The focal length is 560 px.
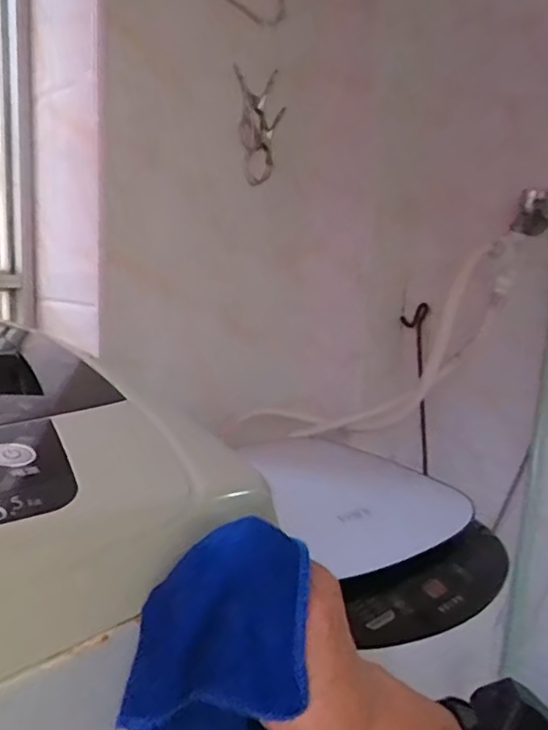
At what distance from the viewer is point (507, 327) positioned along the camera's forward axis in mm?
954

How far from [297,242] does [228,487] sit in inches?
27.68

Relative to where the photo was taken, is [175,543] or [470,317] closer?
[175,543]

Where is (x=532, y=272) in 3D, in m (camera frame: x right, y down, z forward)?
(0.409, -0.147, 0.886)

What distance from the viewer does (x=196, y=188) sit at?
0.899m

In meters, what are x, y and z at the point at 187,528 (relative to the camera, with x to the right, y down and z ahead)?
(-0.047, 0.090, 0.308)

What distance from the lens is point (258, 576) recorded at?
0.876ft

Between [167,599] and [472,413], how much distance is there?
0.878m

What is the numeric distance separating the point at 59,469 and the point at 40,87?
725mm

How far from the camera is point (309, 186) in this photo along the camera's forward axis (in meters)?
0.909

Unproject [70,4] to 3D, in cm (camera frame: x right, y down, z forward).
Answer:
(-27.0, -47.8, 74.5)

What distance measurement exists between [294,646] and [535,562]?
2.692 feet

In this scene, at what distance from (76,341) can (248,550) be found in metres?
0.628

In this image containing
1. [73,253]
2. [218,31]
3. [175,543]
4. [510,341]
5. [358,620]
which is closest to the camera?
[175,543]

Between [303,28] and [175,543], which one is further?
[303,28]

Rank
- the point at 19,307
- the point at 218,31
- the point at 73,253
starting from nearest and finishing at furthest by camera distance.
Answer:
the point at 218,31 → the point at 73,253 → the point at 19,307

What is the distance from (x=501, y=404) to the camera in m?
1.032

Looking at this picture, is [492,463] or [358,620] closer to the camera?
[358,620]

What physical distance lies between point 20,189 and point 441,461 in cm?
86.1

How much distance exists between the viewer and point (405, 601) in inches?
21.09

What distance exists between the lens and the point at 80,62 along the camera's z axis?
0.754 metres

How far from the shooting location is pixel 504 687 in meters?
0.299

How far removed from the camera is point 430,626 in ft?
1.696
